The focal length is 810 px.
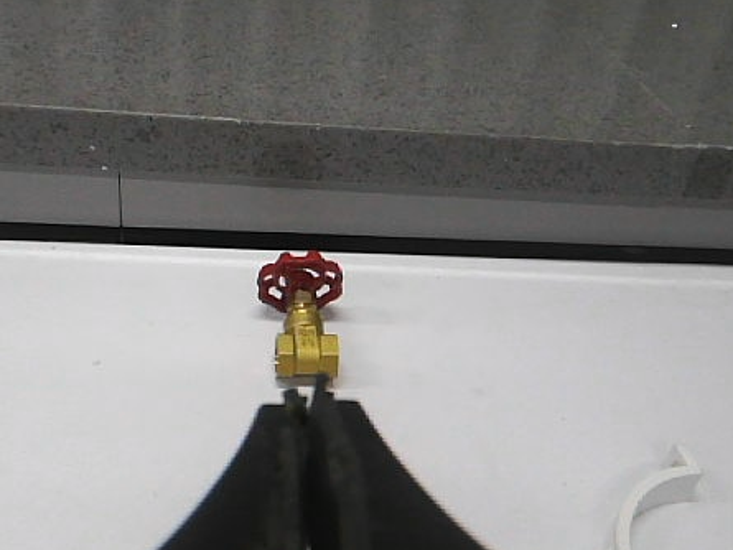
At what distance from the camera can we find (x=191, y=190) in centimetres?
52.6

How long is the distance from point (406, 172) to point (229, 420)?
20.0cm

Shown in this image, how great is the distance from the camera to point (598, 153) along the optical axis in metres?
0.530

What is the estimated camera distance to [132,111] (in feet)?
1.564

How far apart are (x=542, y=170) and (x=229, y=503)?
0.473 m

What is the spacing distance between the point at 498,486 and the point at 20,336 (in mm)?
274

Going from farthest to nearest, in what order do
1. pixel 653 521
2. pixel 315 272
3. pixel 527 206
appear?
1. pixel 527 206
2. pixel 315 272
3. pixel 653 521

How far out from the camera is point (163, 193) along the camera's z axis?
52.6 cm

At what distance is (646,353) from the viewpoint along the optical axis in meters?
0.517

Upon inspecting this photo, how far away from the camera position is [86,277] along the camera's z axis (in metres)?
0.500

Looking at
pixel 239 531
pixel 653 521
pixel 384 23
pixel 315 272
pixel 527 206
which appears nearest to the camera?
pixel 239 531

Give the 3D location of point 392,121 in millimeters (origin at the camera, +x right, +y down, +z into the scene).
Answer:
(16, -97, 513)

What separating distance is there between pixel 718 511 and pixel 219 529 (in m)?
0.398

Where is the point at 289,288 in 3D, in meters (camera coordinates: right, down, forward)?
(-0.046, 0.008, 0.478)

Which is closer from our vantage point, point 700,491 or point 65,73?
point 700,491

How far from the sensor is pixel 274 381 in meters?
0.450

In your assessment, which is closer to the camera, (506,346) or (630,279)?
(506,346)

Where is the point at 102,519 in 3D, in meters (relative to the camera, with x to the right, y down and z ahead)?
(-0.119, 0.111, 0.360)

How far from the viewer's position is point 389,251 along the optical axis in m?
0.577

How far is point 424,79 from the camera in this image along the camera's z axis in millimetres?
578

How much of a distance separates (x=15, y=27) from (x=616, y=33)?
0.495 metres

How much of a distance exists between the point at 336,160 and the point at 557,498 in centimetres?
23.7

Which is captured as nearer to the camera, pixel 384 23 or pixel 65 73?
pixel 65 73
